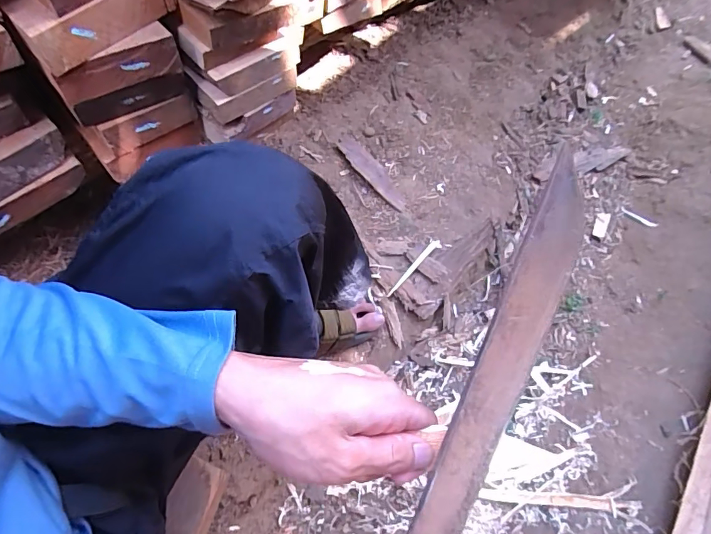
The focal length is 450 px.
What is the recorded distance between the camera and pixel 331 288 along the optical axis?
1.718 ft

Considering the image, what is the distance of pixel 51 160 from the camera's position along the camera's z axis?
1.620 ft

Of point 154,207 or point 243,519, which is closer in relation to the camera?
point 154,207

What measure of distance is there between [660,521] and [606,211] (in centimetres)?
63.3

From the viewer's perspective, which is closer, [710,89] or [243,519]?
[243,519]

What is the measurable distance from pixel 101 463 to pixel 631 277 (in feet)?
3.29

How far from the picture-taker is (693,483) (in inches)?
24.73

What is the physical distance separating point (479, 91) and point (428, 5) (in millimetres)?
261

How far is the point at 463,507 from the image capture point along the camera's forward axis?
0.875 ft

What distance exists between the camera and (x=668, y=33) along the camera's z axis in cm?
131.7

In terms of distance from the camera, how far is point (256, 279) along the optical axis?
0.27m

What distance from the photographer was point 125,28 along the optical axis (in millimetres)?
430

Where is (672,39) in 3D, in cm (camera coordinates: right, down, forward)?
(91.4, -66.0, 131.7)

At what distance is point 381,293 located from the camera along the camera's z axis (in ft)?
2.58

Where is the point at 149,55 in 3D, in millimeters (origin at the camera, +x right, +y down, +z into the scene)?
(-213, -219, 447)

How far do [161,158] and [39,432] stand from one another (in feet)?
0.68

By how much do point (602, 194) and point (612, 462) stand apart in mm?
605

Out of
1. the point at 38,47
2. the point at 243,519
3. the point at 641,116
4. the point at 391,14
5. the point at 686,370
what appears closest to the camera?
the point at 38,47

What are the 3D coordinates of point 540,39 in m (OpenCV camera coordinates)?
(0.488, -0.605, 1.192)

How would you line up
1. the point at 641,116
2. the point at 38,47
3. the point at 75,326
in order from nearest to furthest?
the point at 75,326
the point at 38,47
the point at 641,116

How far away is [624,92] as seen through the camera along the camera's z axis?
1.23m

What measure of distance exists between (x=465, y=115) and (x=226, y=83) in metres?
0.69

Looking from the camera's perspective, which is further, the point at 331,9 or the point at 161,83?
the point at 331,9
